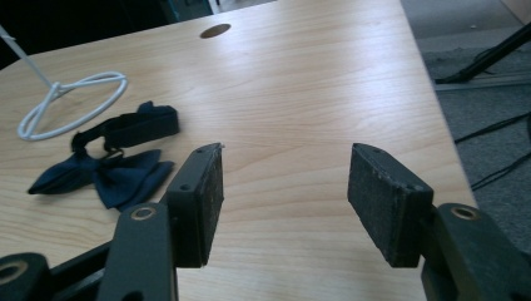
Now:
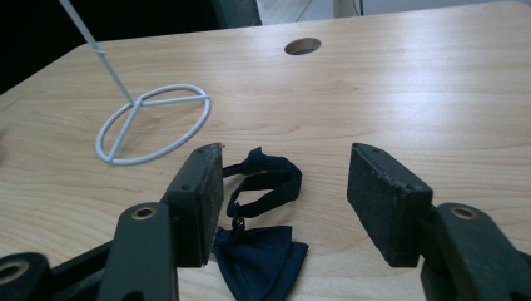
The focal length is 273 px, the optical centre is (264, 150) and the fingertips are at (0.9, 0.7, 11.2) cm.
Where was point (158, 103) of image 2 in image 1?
[76, 86]
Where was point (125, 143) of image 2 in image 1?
[46, 124]
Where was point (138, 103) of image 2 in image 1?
[55, 86]
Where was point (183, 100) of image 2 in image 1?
[100, 82]
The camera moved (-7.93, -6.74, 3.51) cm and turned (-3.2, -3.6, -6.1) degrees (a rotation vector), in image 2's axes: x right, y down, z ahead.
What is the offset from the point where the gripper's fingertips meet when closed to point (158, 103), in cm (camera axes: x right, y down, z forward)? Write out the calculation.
Same point in image 1: (76, 86)
Lens distortion: small
Corrected for the turn = (76, 86) rotated by (3.2, 3.6, 6.1) degrees = (106, 54)
Parallax in x = 106 - 158 = -52 px
Pixels from centre = 106 - 264 = -158 px
Depth = (focal length * move right - pixels from centre * move ahead) / parallax = (273 * (-7.93) - (-158) * 3.51) / (-52) = (-2164.89 - (-554.58)) / (-52) = -1610.31 / (-52) = 31.0 cm
Right of the camera = (x - centre x) * depth / focal length = (158 - 264) * 31.0 / 273 = -12.0 cm
Down from the camera = (y - centre y) * depth / focal length = (103 - 150) * 31.0 / 273 = -5.3 cm
Offset = (right, down, depth) - fingertips = (-12.0, -5.3, 31.0) - (0.9, 0.7, 11.2) = (-12.9, -6.0, 19.8) cm
Between the fingers? no
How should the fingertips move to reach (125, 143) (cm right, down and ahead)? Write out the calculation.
Same point in image 1: (46, 124)
Lens distortion: small
Corrected for the turn = (46, 124) rotated by (3.2, 3.6, 6.1) degrees = (76, 89)
Parallax in y = 89 - 143 = -54 px
Pixels from centre = 89 - 150 = -61 px
Depth = (focal length * move down - pixels from centre * move ahead) / parallax = (273 * (-6.74) - (-61) * 3.51) / (-54) = (-1840.02 - (-214.11)) / (-54) = -1625.91 / (-54) = 30.1 cm
Right of the camera = (x - centre x) * depth / focal length = (125 - 264) * 30.1 / 273 = -15.3 cm
Down from the camera = (y - centre y) * depth / focal length = (143 - 150) * 30.1 / 273 = -0.8 cm
Offset = (right, down, depth) - fingertips = (-15.3, -0.8, 30.1) - (0.9, 0.7, 11.2) = (-16.2, -1.5, 18.9) cm
Between the fingers? no
